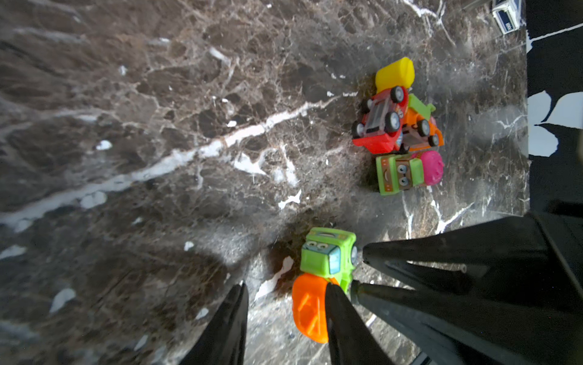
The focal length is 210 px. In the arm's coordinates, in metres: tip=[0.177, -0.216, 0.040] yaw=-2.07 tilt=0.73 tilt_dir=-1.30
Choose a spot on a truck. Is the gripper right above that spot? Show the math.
Truck: pixel (328, 256)
Where the gripper would land: (259, 270)
Gap right in the image ≈ 0.025 m
Gap up in the image ≈ 0.011 m
Image right, in the arm's axes = (cos(yaw), sin(yaw)) = (cos(-2.07), sin(-2.07)) = (-0.479, -0.878)
Image up, in the arm's axes = (-sin(yaw), cos(yaw)) = (0.878, -0.479)
Move = gap right · image right + gap up · image up = 0.025 · (-0.479, -0.878) + 0.011 · (0.878, -0.479) = (-0.002, -0.027) m
New position = tip + move = (0.177, -0.216) + (-0.002, -0.027) = (0.175, -0.243) m
Length of the move = √((-0.002)² + (-0.027)²) = 0.027 m
Lined up (within 0.02 m)? 0.027 ≥ 0.02, so no
